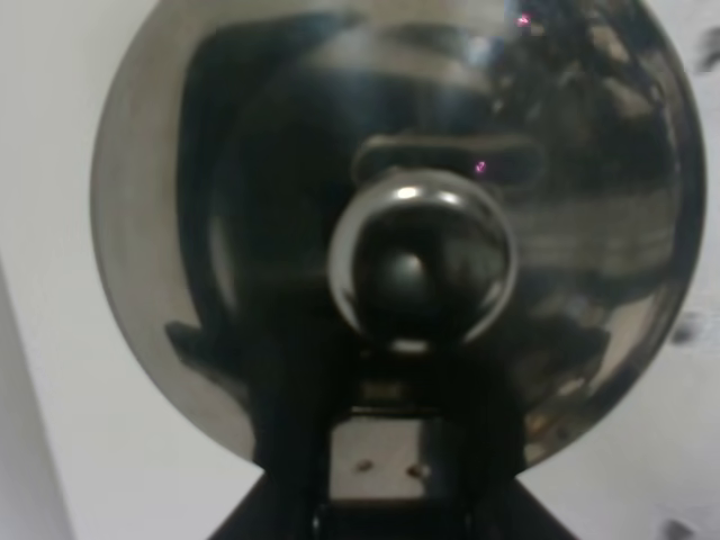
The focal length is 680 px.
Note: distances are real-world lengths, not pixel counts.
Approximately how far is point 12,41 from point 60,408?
8.35 inches

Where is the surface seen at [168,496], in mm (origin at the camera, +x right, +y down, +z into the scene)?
(-113, 126, 391)

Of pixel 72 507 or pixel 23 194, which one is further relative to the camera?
pixel 72 507

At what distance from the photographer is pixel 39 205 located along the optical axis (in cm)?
34.9

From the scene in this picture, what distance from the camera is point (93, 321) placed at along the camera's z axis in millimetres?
364

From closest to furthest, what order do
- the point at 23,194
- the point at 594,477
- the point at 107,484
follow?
the point at 594,477 → the point at 23,194 → the point at 107,484

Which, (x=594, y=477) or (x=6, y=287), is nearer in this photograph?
(x=594, y=477)

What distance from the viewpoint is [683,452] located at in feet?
0.800

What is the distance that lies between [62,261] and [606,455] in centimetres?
27.7

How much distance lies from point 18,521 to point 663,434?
385mm

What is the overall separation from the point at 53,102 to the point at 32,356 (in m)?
0.161

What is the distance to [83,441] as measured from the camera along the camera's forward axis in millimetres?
411

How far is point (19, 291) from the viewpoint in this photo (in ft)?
1.263

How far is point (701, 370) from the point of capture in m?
0.230

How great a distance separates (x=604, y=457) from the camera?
0.258 metres

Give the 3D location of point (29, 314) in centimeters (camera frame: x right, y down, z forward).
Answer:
(-19.0, 2.2, 38.9)

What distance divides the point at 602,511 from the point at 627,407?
0.049 m

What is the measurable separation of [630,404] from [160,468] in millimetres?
260

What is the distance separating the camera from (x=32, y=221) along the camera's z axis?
35.6 cm

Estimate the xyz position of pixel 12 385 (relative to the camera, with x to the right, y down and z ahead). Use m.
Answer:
(-0.212, 0.066, 0.413)

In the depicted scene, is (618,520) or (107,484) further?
(107,484)

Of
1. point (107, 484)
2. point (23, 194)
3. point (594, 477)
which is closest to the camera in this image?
point (594, 477)

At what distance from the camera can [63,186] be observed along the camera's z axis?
1.100ft
